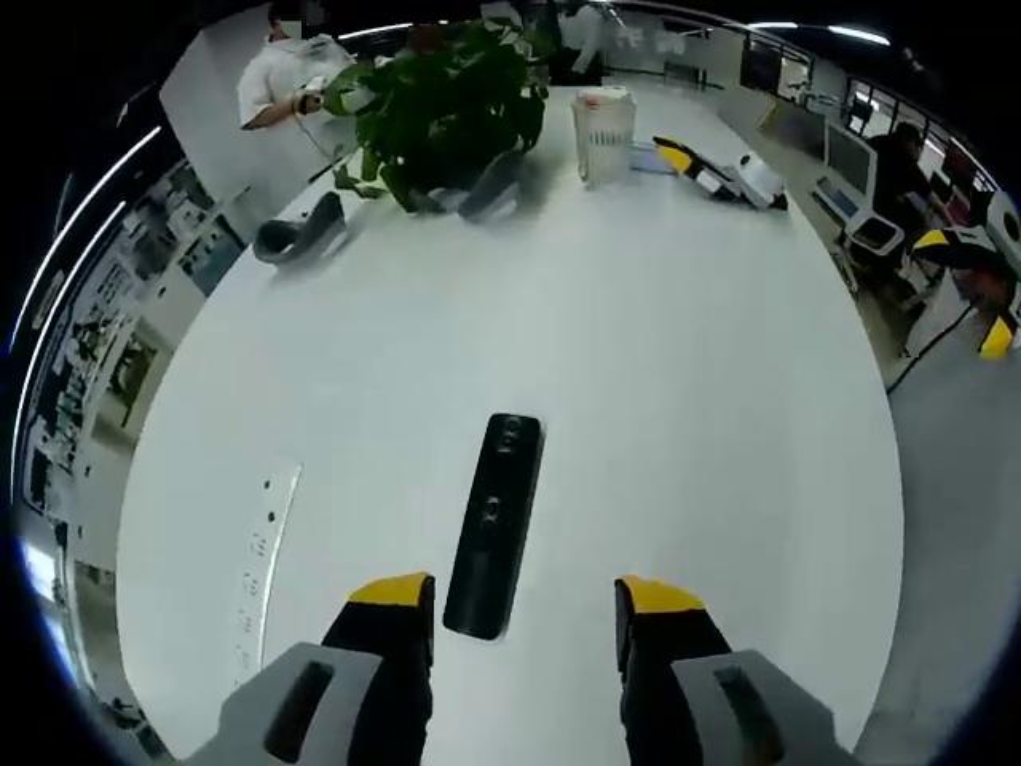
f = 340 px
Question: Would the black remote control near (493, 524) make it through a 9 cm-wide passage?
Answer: Yes

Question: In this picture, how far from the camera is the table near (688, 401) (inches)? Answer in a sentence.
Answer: The distance from the camera to the table near (688, 401) is 9.2 in.

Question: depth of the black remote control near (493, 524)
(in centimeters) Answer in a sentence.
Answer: Relative to the camera, the black remote control near (493, 524) sits at a depth of 20.3 cm.

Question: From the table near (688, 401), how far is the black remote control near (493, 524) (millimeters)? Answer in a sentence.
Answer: The direct distance between the table near (688, 401) and the black remote control near (493, 524) works out to 165 mm.

